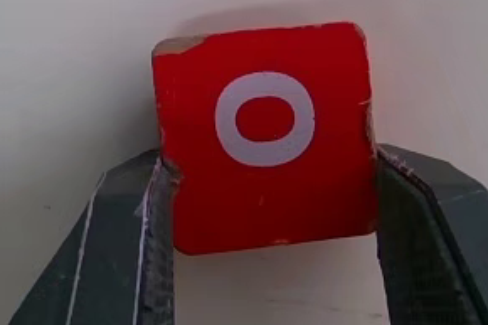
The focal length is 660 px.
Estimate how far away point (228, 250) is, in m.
0.096
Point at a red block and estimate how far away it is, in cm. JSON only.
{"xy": [263, 108], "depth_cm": 9.6}
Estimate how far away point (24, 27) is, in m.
0.108
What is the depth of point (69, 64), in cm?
10.9
